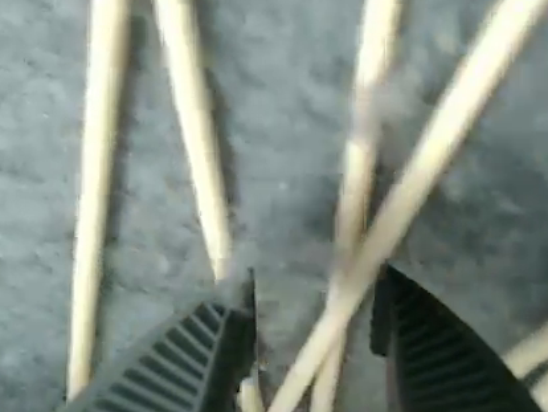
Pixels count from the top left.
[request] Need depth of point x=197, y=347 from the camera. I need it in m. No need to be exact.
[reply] It's 0.10 m away.
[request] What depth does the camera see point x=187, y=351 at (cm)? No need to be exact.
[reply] Roughly 10 cm from the viewpoint.
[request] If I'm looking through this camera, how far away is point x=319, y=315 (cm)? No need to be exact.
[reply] I'd say 15 cm.
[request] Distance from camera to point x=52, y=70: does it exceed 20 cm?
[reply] no
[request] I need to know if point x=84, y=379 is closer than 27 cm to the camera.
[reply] yes
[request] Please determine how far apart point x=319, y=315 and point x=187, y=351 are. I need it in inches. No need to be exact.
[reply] ~2 in
